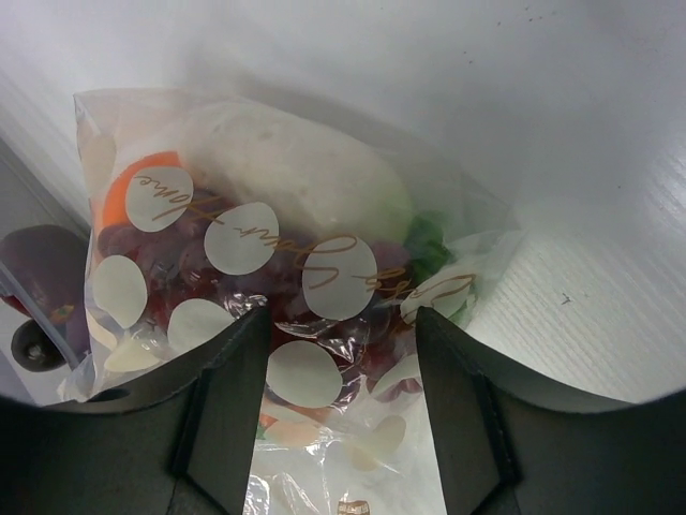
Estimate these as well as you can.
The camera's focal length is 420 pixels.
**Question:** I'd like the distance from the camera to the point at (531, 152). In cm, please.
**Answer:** 16.4

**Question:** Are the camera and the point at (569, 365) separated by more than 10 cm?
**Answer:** yes

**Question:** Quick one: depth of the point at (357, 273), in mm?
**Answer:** 139

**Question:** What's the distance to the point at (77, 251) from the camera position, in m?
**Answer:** 0.386

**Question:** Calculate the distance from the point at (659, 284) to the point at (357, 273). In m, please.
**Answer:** 0.114

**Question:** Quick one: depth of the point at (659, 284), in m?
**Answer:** 0.155

